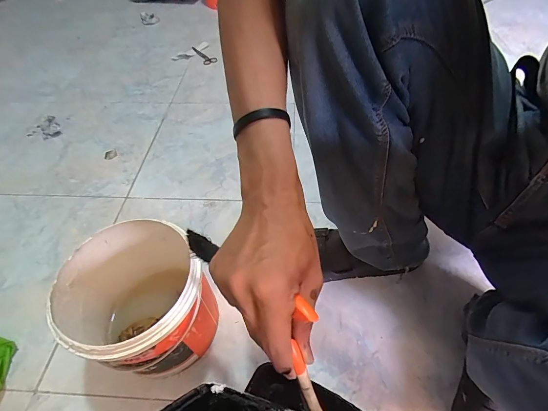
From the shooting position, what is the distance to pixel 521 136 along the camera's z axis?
310mm

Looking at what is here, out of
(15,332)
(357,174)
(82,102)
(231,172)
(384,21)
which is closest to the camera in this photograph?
(384,21)

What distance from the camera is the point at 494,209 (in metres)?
0.343

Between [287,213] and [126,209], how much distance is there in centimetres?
58.6

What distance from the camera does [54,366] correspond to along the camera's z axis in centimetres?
49.0

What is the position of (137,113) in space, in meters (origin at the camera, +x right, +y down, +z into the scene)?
(-0.452, -0.306, 0.982)

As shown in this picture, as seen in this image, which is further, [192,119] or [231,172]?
[192,119]

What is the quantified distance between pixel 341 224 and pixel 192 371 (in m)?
0.337

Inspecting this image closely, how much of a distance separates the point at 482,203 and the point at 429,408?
0.314 metres

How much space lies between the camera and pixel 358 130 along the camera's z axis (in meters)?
0.292

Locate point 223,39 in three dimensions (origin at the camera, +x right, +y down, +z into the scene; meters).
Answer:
(-0.047, -0.156, 0.278)

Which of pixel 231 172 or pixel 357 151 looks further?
pixel 231 172

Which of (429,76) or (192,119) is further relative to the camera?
(192,119)

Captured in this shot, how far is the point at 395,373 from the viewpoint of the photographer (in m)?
0.466

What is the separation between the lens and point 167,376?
46.9 cm

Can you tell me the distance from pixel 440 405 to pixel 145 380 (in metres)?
0.449

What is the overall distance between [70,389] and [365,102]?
59.1 centimetres

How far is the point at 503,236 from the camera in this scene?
34.0cm

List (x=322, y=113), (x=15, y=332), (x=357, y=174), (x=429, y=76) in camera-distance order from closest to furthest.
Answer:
1. (x=429, y=76)
2. (x=322, y=113)
3. (x=357, y=174)
4. (x=15, y=332)

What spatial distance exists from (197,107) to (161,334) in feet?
2.566

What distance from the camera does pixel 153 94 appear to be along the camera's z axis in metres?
1.040

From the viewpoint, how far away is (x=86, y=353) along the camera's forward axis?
32.6 centimetres

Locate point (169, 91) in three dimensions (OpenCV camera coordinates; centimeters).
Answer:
(-37.1, -40.6, 105.2)
